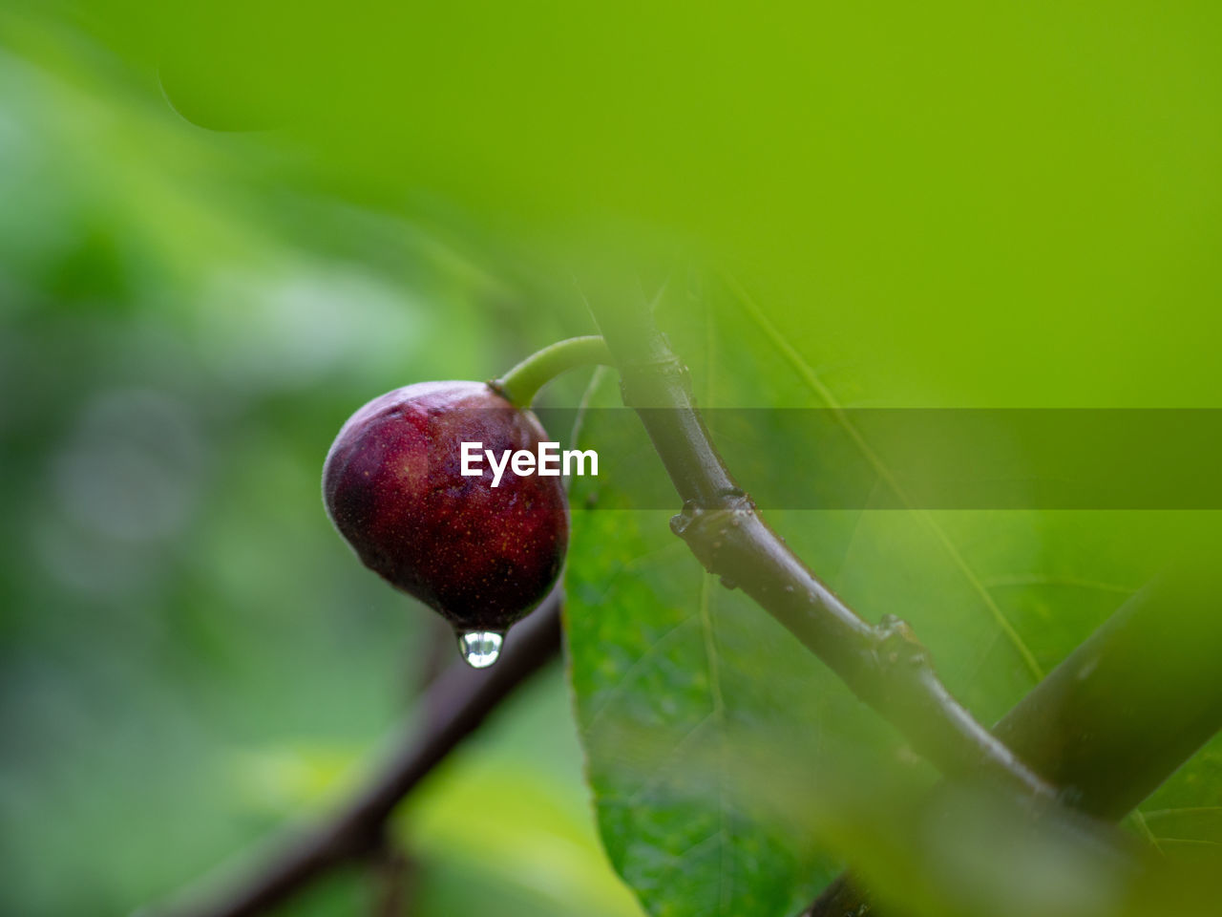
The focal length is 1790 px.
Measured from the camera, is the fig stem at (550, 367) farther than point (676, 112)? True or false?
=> true
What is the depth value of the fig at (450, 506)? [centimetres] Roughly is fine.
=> 24 centimetres
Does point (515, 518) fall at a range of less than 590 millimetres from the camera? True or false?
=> true
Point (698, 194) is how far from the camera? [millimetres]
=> 116 millimetres
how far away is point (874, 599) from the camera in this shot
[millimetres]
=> 255 millimetres
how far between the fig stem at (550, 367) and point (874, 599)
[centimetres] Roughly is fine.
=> 6 centimetres
